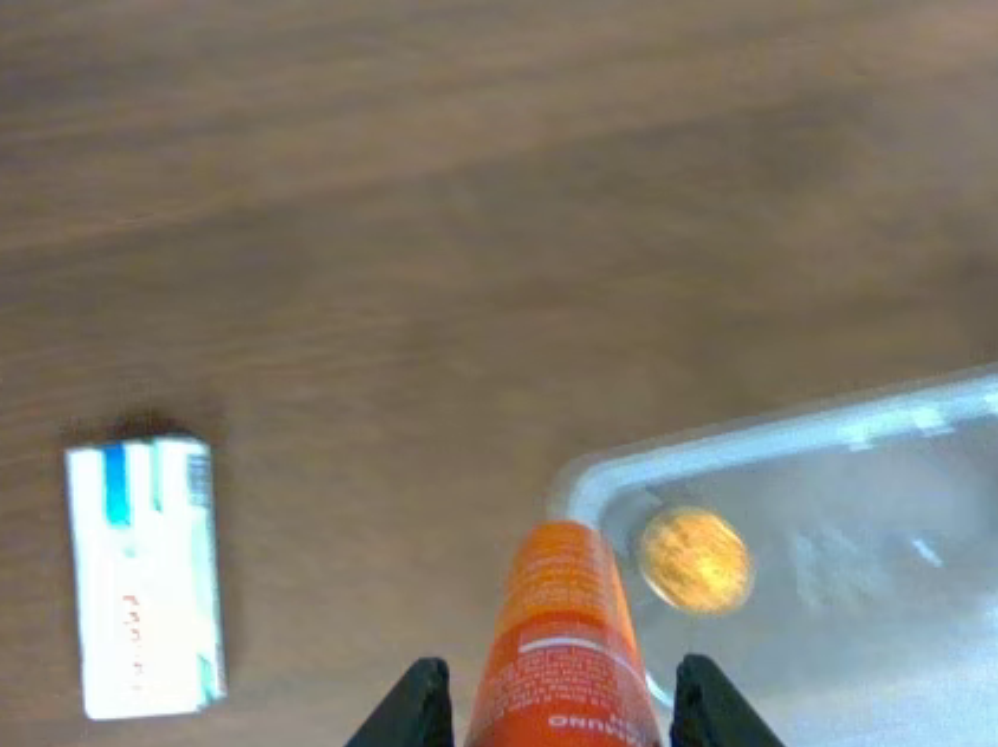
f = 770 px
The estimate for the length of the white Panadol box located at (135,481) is 12.3 centimetres.
